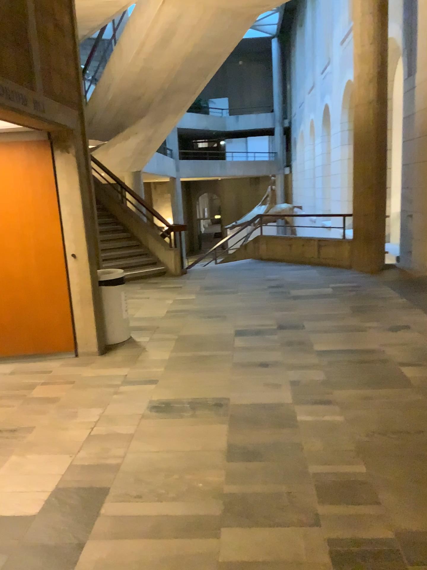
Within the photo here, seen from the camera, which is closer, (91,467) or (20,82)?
(91,467)

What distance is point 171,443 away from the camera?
113 inches

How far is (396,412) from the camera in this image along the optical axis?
309cm

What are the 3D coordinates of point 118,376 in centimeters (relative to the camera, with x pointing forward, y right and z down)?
(398, -80, 82)

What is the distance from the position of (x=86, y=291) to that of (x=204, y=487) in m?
2.52

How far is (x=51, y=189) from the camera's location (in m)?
4.29

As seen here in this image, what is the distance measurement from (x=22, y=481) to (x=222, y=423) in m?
1.22

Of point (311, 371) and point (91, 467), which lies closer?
point (91, 467)

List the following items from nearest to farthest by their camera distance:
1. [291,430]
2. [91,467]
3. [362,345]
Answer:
[91,467] < [291,430] < [362,345]

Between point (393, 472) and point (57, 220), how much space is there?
11.1 feet

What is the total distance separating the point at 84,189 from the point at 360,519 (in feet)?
11.2

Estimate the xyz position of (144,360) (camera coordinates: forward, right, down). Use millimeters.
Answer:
(4305, -620, 747)

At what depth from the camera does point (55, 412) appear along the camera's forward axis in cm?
339

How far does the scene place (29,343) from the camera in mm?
4523

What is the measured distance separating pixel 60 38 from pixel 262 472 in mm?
4286

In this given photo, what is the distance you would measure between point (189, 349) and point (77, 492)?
2.17 m

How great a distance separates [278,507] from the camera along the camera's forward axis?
2.24m

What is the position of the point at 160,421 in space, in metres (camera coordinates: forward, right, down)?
(3.15, -0.35, 0.95)

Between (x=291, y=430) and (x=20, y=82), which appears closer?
(x=291, y=430)

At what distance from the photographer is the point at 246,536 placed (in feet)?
6.80

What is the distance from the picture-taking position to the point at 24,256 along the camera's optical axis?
4355mm

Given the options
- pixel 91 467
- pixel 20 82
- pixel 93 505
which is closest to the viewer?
pixel 93 505

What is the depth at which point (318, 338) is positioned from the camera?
4629 millimetres
